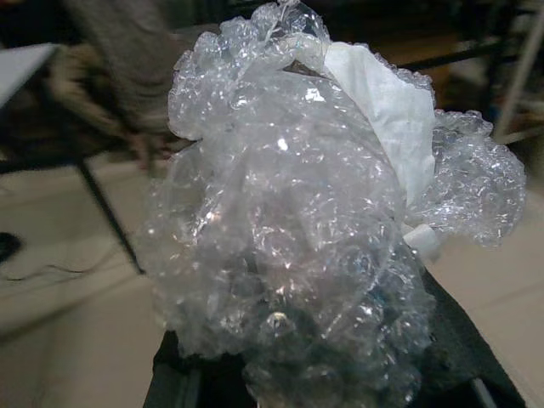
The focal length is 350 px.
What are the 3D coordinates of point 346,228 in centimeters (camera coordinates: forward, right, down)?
(6.5, 1.3, 0.5)

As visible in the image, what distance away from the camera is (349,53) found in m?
0.089

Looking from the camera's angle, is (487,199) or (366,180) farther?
(487,199)

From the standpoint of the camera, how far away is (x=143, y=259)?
7.5 cm

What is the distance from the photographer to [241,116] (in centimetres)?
8.0

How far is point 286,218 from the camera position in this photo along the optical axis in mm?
66

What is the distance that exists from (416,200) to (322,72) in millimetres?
40

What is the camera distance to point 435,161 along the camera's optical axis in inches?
3.94

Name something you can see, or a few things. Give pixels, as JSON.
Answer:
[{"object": "bubble wrap", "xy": [297, 212]}]

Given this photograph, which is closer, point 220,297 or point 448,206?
point 220,297

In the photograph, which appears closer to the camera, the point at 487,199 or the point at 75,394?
the point at 487,199

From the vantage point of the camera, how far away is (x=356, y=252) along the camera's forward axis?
0.210 feet

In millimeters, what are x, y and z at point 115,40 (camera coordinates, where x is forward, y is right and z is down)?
(1020, -481, -484)

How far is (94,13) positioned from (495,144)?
1.158 meters

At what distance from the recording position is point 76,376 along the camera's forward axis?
90.4 centimetres

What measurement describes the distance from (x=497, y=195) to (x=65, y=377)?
1.116 meters

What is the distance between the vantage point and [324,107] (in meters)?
0.081

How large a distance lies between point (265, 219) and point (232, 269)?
11 mm
